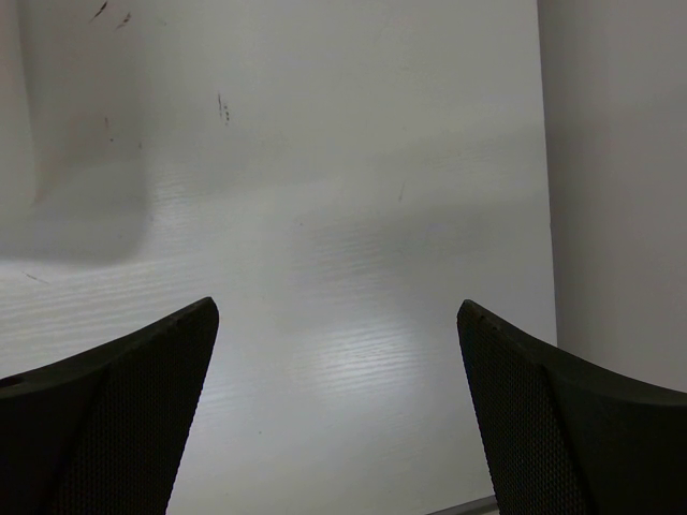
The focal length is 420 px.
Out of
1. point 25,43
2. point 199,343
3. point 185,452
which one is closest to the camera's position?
point 199,343

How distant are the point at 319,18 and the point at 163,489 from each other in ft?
0.89

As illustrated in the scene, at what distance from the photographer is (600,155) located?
30.5 cm

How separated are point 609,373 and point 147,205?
266 mm

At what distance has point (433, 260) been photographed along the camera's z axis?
313 mm

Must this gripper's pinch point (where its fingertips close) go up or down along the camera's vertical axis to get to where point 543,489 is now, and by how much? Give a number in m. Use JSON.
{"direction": "down", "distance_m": 0.027}

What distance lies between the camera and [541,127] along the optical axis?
315 millimetres

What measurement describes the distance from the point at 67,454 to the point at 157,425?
3.3 centimetres

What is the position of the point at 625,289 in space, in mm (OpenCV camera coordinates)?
(200, 25, 307)

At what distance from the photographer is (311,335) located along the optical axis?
11.94 inches

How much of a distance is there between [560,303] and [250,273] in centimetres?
24.7

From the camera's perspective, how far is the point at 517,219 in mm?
322

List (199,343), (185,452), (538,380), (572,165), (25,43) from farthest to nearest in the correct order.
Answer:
(572,165)
(185,452)
(25,43)
(199,343)
(538,380)

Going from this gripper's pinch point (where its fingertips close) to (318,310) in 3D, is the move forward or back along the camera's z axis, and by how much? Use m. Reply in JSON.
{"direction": "forward", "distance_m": 0.152}

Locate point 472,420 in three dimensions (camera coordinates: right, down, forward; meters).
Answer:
(0.097, 0.135, 0.341)

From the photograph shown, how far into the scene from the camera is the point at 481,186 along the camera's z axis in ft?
1.02

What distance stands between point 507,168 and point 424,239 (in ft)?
0.27

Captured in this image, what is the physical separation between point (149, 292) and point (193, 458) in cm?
12.5

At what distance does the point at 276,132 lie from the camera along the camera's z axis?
278 millimetres

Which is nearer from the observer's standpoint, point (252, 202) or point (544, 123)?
point (252, 202)

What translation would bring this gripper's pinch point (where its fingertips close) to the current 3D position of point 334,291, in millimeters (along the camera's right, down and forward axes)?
(-7, 7, 153)

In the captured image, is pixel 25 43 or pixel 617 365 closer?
pixel 25 43

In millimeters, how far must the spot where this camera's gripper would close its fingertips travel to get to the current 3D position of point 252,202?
155

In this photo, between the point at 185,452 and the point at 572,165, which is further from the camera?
the point at 572,165

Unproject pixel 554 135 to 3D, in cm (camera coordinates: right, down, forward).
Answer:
(15.3, -9.1, 31.9)

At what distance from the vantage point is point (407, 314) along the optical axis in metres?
0.32

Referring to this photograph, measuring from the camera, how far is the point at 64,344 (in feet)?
0.89
